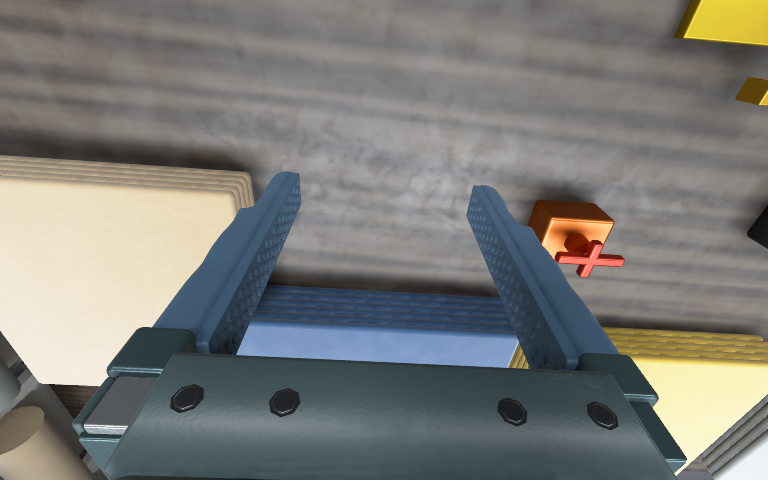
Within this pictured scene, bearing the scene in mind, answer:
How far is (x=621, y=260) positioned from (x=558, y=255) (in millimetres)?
83

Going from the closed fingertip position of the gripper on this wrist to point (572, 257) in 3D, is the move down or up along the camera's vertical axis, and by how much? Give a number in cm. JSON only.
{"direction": "down", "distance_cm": 4.5}

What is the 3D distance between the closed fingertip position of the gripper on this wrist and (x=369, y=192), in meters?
0.358

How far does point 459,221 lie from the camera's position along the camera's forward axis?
0.548 metres

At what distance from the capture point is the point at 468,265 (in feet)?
1.954

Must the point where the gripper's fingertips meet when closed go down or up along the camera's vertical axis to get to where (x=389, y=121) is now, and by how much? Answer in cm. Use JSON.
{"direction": "up", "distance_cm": 13.7}

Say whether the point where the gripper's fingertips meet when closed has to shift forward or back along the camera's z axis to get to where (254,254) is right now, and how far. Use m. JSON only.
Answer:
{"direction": "back", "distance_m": 0.062}

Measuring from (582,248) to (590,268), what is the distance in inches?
1.12

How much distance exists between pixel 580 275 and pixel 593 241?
0.051 metres

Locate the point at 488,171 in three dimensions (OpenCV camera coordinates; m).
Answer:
(0.152, -0.099, 0.503)

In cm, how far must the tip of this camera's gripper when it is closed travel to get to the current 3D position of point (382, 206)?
36.8

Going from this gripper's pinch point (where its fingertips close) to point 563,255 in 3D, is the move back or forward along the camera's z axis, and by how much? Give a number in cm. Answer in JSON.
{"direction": "forward", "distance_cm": 28.7}

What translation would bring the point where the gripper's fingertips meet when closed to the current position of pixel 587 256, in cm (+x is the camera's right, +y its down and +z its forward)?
(26.6, 4.3, 28.9)

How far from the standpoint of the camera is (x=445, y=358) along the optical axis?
1.906 ft

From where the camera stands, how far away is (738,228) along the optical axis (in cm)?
55.7

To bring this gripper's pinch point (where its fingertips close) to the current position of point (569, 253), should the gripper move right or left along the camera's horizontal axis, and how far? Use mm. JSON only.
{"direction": "right", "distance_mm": 244}

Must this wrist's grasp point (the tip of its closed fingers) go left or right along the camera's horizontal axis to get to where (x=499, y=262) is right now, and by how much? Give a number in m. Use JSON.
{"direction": "right", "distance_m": 0.040}

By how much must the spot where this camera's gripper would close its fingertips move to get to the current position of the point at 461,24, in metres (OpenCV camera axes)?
(0.090, -0.230, 0.238)

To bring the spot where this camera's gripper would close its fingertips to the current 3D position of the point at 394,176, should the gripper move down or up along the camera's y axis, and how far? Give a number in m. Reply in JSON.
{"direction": "up", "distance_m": 0.071}

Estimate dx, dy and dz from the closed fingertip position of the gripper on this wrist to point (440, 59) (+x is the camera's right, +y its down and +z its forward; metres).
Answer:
(0.068, -0.199, 0.258)
